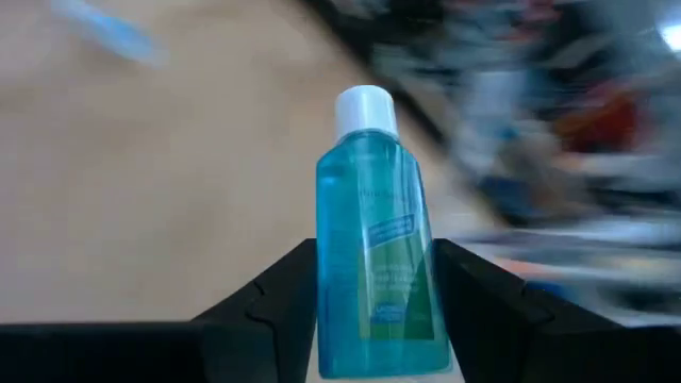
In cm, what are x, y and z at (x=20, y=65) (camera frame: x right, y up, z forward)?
(-16.4, 6.5, 17.3)

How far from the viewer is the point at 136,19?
0.239 meters

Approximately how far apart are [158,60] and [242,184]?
4.11 inches

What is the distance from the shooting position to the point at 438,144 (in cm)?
52.7

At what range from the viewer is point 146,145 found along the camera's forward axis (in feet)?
0.657

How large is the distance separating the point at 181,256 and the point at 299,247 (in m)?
0.117

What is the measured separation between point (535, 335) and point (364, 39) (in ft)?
1.542

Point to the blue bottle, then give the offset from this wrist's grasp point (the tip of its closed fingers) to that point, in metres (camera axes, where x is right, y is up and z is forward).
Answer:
(366,303), offset (-0.004, -0.010, -0.021)

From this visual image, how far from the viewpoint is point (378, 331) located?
8.6cm

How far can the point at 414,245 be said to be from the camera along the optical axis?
0.309 feet

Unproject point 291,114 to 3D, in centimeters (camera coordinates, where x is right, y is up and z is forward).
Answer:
(-4.7, 7.2, 31.3)

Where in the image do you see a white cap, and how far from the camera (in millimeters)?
[366, 113], 116 millimeters

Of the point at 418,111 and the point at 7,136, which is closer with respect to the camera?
the point at 7,136

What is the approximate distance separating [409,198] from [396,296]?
0.028 metres

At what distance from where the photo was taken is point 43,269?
0.466 feet

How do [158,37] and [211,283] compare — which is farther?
[158,37]

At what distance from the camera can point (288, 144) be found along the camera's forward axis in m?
0.291

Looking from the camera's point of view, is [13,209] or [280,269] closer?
[280,269]

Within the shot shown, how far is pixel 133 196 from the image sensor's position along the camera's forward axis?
18.1cm
